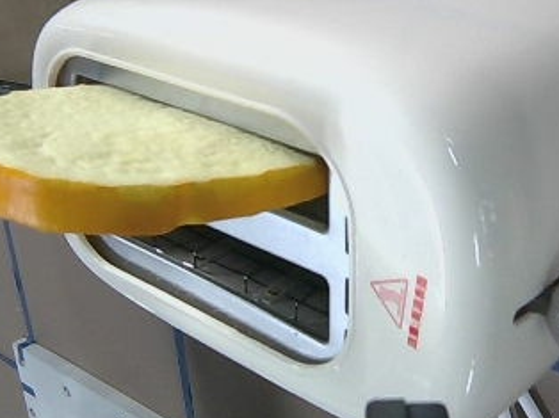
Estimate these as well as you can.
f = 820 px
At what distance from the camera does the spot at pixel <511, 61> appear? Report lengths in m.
0.242m
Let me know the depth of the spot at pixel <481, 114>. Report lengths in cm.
22.3cm
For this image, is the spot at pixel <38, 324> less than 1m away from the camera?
yes
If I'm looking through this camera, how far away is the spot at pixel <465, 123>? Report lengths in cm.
22.0cm
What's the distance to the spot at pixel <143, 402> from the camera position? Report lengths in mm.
741mm
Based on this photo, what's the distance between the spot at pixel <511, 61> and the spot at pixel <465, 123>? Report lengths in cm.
3.6cm
